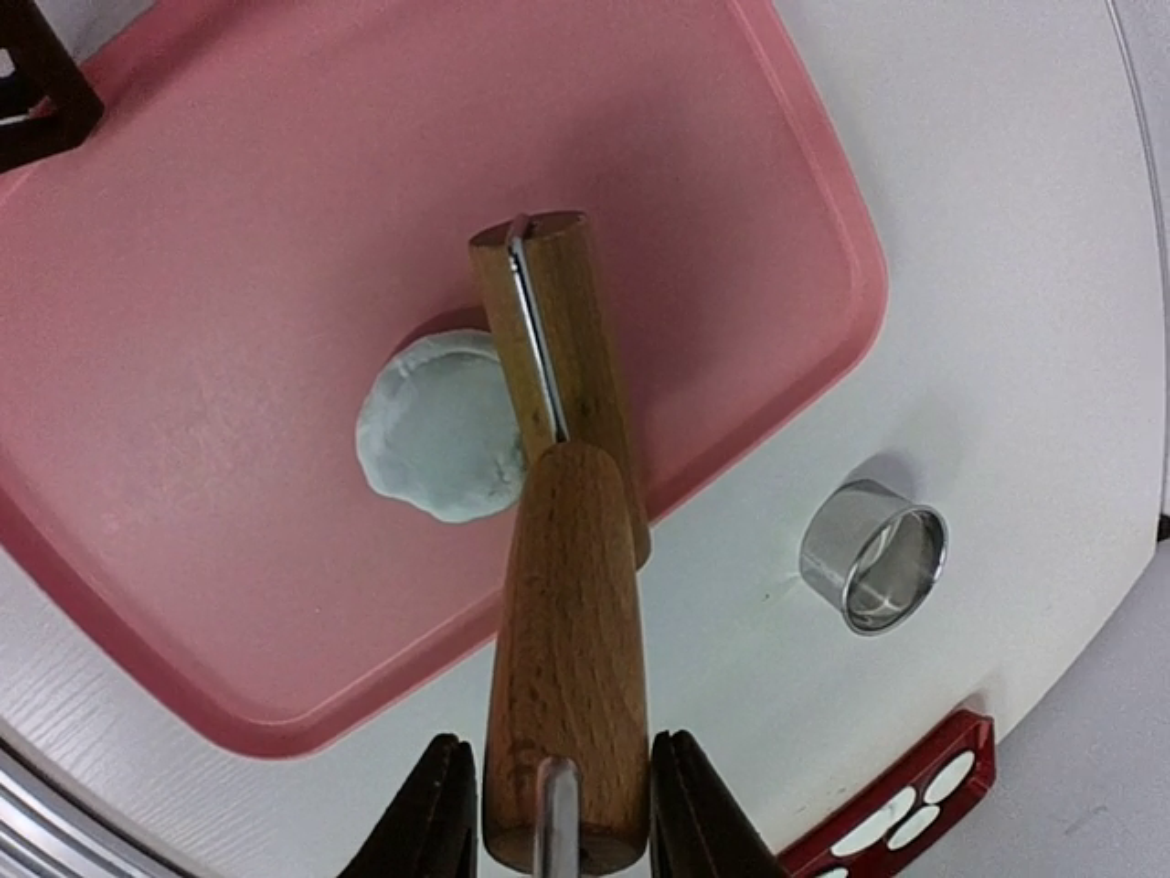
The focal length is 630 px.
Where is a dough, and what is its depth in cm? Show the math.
Pixel: (441, 449)
Opposite edges: (411, 347), (460, 523)
Size in the image = √((460 − 411)² + (523 − 347)²) = 183 px
Physical size ≈ 5.6 cm
Depth = focal length × physical size ÷ size in the image = 630 × 5.6 ÷ 183 = 19.3 cm
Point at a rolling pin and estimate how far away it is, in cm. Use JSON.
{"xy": [571, 672], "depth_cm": 9.0}
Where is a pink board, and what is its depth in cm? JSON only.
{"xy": [216, 269], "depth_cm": 15.7}
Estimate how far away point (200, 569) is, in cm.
18.2
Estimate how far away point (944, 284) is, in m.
0.237
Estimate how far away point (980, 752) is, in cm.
38.8
